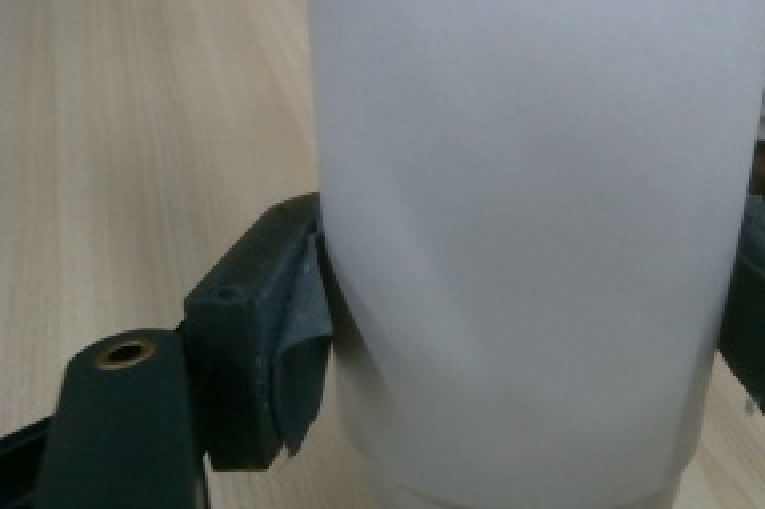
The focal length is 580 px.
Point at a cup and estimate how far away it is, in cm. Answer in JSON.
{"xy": [529, 166], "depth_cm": 5.8}
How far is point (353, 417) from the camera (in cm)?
8.4
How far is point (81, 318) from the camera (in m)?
0.153
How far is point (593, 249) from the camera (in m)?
0.062
